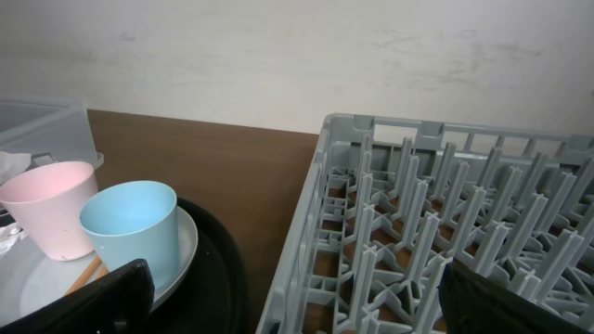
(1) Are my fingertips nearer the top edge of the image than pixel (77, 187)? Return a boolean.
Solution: false
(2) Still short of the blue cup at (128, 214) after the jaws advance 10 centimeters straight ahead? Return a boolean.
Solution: true
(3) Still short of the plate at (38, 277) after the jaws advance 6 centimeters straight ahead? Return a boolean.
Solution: true
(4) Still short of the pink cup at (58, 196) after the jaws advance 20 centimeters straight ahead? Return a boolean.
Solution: false
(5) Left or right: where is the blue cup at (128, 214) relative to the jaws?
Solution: left
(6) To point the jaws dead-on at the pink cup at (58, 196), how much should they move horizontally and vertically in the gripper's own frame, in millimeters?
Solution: 212 millimeters left, 65 millimeters down
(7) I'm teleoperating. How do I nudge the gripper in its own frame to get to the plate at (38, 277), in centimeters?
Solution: 25 centimeters left, 15 centimeters down, 15 centimeters forward
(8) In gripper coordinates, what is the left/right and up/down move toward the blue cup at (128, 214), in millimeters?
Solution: 161 millimeters left, 91 millimeters down
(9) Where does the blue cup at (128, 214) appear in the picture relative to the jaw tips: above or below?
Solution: above
